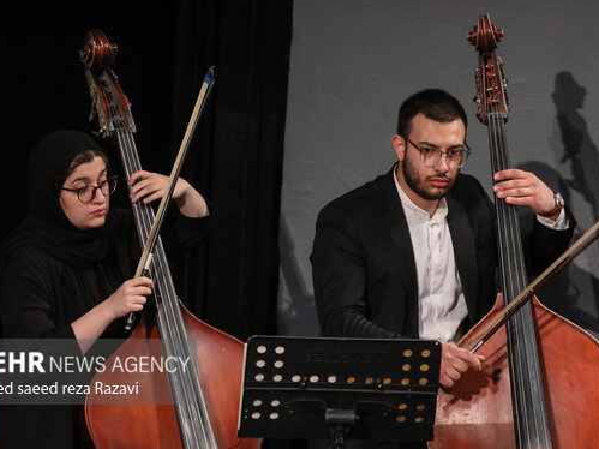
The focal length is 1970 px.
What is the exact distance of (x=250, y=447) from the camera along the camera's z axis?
15.4 feet

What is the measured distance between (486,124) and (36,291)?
134 centimetres

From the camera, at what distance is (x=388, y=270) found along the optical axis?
542cm

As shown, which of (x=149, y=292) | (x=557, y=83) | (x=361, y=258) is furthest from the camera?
(x=557, y=83)

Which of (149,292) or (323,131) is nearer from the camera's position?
(149,292)

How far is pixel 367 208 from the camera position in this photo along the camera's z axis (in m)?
5.61

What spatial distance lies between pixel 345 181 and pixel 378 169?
0.40 feet

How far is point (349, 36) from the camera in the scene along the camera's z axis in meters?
6.79

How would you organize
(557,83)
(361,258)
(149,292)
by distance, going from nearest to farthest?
(149,292) < (361,258) < (557,83)

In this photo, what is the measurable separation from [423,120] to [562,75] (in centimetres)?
128

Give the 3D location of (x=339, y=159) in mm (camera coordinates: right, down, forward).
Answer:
(136, -225, 6773)

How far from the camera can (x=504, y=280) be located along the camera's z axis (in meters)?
4.94

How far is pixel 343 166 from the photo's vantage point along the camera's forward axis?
266 inches

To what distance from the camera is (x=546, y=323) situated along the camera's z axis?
4.87 metres

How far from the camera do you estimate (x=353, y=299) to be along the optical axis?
528 centimetres

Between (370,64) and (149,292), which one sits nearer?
(149,292)

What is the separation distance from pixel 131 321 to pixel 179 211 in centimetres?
87

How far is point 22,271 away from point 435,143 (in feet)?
4.11

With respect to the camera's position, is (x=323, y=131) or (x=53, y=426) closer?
(x=53, y=426)

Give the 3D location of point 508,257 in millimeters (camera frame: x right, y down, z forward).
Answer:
(532, 84, 5011)

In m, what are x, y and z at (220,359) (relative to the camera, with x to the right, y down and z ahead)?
(-0.19, 0.33, 4.82)

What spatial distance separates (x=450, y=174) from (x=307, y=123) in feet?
4.69

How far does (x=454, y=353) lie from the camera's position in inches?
183
